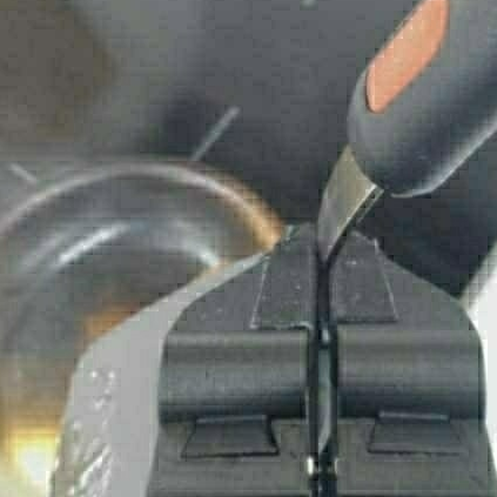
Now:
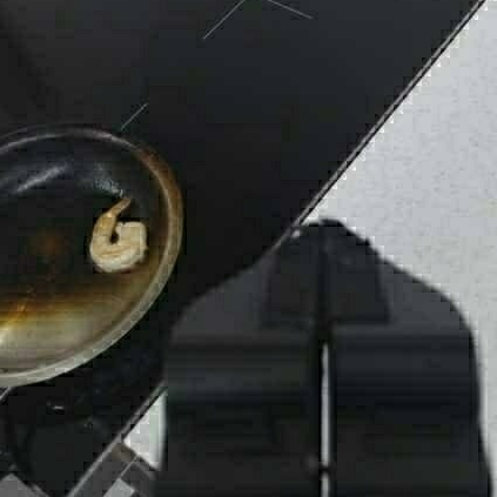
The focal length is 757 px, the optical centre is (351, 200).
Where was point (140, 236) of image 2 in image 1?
hidden
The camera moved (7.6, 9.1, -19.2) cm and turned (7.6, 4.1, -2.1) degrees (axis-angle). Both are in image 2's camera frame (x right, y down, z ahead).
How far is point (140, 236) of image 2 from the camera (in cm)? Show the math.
In image 1: hidden, so can't triangulate
Depth by eye ≈ 52.6 cm
